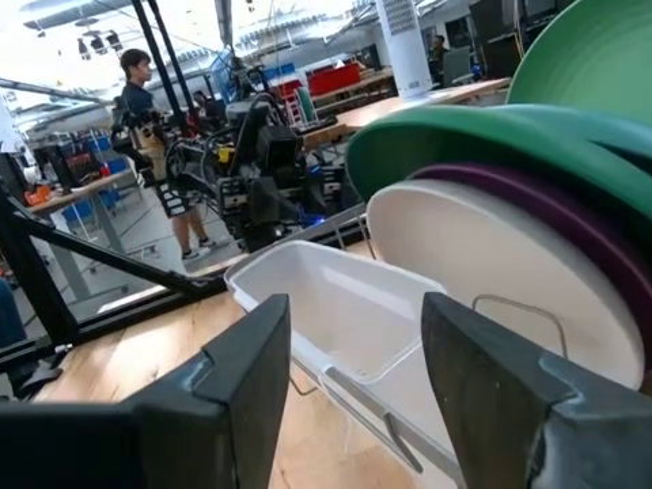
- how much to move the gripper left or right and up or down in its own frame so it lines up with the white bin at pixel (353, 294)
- 0.4 in right, 2.6 in down
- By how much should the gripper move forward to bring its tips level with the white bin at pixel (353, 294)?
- about 5.7 in
